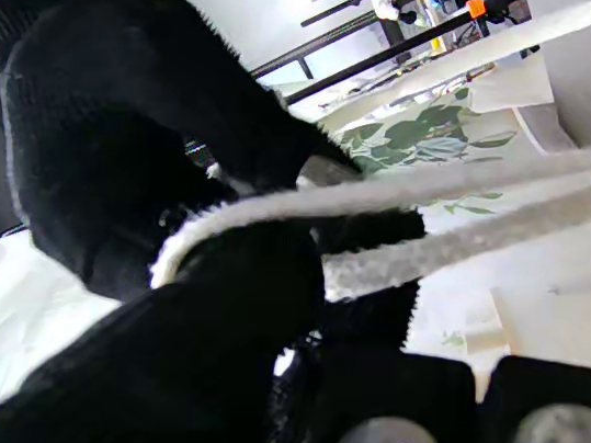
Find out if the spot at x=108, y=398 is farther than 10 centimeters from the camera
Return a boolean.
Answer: false
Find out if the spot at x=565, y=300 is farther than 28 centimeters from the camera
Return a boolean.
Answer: true
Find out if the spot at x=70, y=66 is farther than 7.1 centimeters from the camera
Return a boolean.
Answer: true
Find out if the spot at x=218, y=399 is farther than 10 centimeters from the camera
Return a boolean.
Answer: false
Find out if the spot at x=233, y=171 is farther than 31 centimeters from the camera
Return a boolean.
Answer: false
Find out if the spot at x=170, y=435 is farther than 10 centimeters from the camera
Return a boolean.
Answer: false
